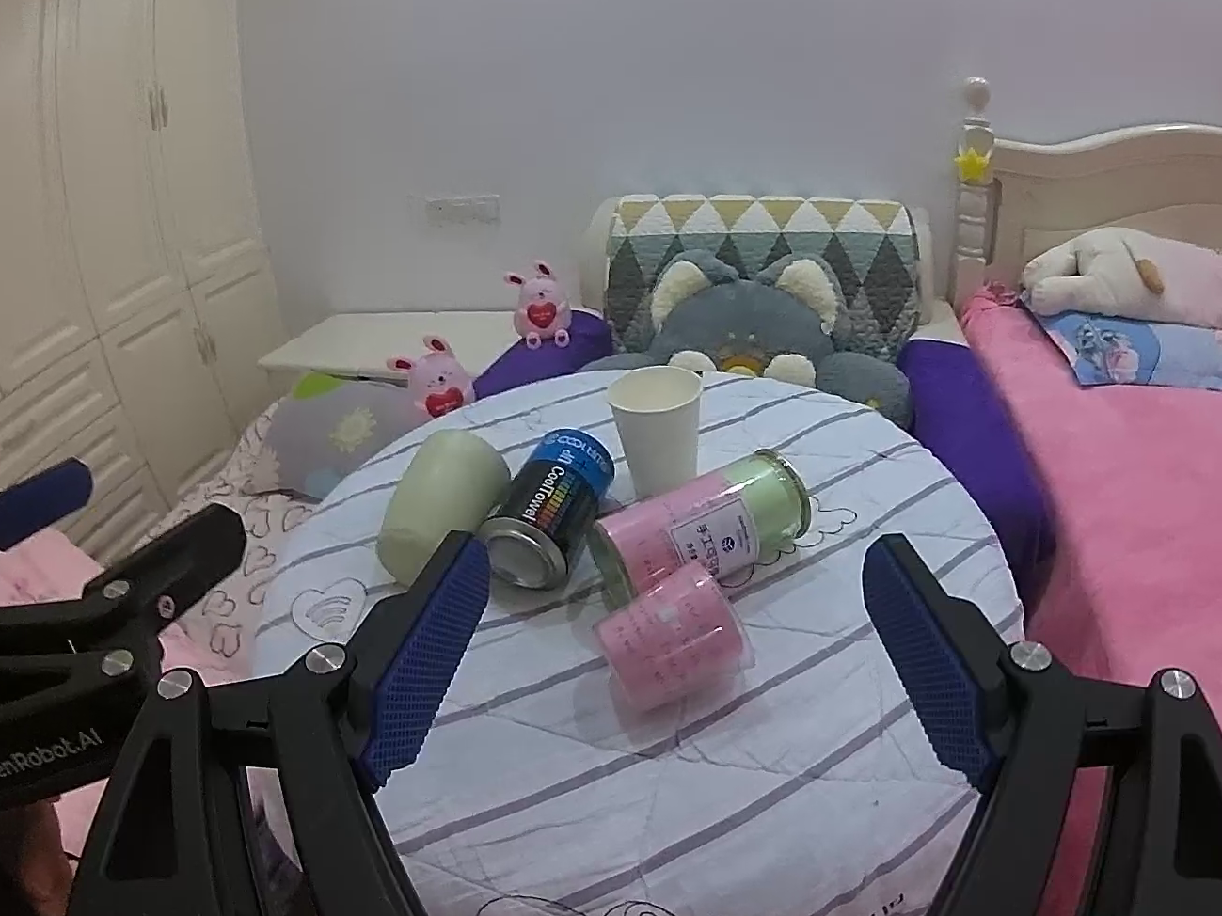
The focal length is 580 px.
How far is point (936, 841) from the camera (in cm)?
19.2
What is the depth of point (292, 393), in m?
1.26
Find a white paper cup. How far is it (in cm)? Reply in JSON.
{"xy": [654, 432], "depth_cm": 41.5}
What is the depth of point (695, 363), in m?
1.05
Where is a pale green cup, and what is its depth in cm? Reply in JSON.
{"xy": [440, 499], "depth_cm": 36.0}
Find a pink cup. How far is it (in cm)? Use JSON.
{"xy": [671, 636], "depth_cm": 26.5}
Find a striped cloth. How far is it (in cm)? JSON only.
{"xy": [685, 763], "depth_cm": 24.6}
